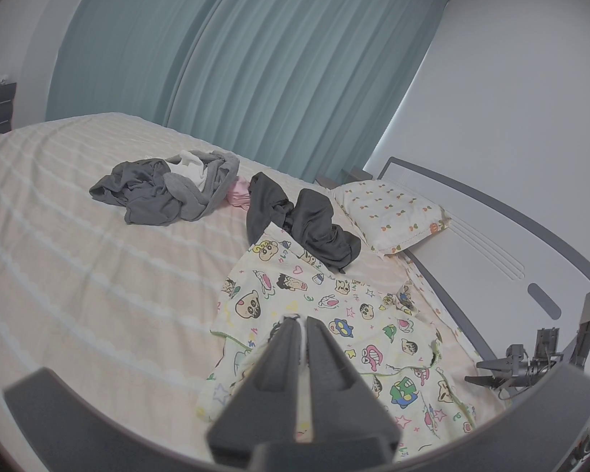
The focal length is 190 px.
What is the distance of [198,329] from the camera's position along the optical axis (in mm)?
220

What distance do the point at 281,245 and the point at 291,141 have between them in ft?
3.944

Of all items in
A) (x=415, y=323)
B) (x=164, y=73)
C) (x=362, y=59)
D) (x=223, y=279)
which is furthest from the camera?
(x=362, y=59)

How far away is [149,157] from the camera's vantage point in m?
0.537

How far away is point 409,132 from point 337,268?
1.269 metres

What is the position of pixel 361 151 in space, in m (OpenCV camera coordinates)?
(0.600, -0.758, 1.527)

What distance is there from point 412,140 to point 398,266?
94.7 cm

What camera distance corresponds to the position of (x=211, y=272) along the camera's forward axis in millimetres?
308

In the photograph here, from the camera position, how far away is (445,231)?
702 mm

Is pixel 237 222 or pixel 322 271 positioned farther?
pixel 237 222

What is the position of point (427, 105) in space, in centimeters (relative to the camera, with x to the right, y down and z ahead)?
(94.2, -91.2, 94.3)

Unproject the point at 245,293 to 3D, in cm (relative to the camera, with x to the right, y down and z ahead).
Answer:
(-7.3, 8.7, 27.2)

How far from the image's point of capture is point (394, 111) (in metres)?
1.274

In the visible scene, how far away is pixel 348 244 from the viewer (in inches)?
18.38

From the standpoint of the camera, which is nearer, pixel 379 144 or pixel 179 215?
pixel 179 215

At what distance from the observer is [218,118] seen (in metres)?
1.168

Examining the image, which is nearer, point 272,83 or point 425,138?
point 425,138

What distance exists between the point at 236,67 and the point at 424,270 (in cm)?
170.1

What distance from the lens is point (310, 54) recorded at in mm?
993

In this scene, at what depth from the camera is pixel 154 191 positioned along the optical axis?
31.1 cm

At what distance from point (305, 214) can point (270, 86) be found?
1232 mm

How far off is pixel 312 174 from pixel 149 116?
1.436m

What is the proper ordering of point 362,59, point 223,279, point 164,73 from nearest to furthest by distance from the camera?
1. point 223,279
2. point 164,73
3. point 362,59
